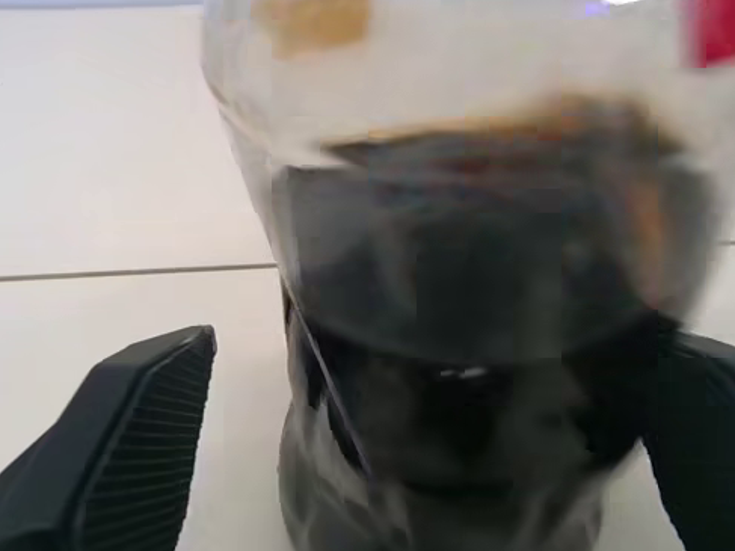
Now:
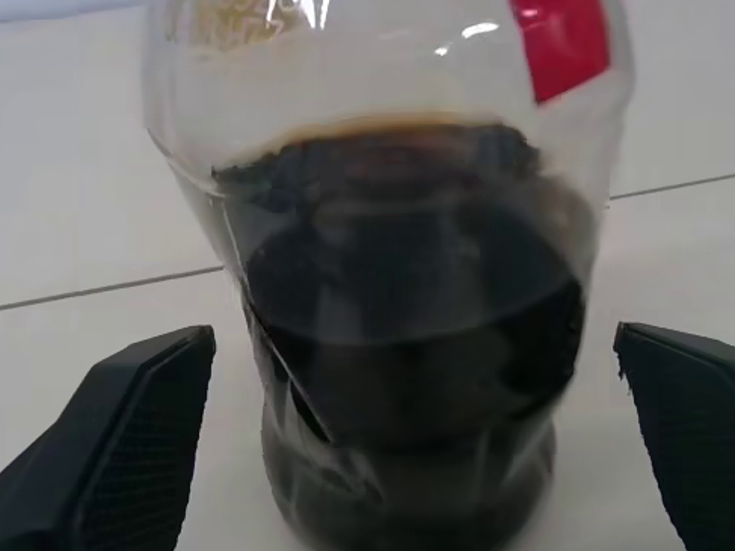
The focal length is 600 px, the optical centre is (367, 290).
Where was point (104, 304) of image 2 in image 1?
[104, 290]
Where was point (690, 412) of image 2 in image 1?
on the gripper
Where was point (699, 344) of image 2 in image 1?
on the gripper
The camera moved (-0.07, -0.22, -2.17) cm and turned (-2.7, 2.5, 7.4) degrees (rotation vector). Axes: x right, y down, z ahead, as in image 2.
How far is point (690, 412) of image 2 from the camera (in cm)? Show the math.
In image 1: it moves with the camera, so can't triangulate
Depth by eye ≈ 8.0 cm
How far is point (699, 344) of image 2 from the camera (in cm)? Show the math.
In image 1: it moves with the camera, so can't triangulate
Depth by eye ≈ 8.3 cm
